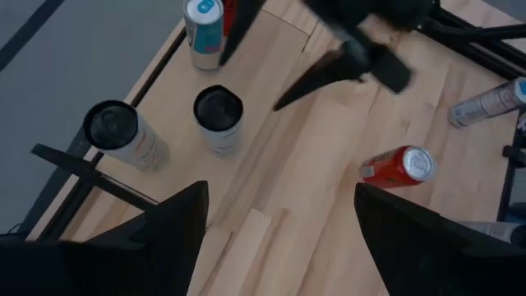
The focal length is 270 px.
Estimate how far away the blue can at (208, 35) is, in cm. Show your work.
Real span: about 4.8 cm
Edges: (187, 35), (222, 35)
Span in pixels = 222 - 187 = 35 px
Depth = focal length * real span / span in pixels = 270 * 4.8 / 35 = 37.0 cm
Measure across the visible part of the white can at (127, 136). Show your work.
Real span: about 5.5 cm
Edges: (117, 158), (139, 114)
Span in pixels = sqrt((139 - 117)^2 + (158 - 114)^2) = 49 px
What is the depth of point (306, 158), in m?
0.51
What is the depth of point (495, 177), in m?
0.57
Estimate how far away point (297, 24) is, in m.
0.58
